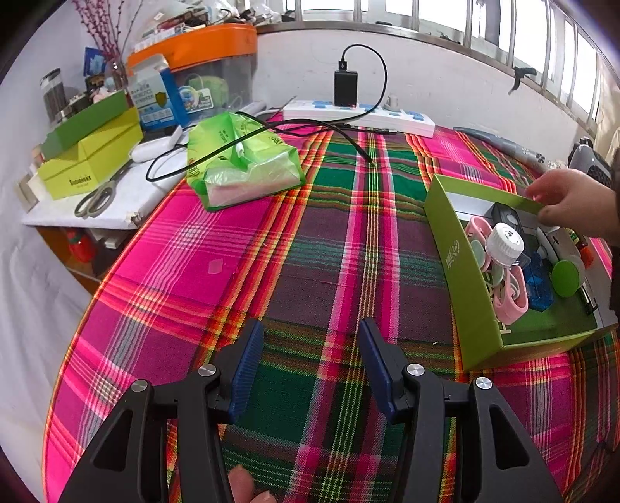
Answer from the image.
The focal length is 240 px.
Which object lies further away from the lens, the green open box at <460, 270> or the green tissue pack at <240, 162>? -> green tissue pack
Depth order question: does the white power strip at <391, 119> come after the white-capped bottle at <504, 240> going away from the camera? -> yes
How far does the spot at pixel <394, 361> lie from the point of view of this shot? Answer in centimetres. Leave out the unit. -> 8.2
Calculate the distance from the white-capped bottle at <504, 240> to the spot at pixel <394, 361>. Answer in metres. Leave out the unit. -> 0.110
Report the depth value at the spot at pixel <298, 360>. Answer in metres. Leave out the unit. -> 0.115
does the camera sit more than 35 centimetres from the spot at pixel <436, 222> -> no
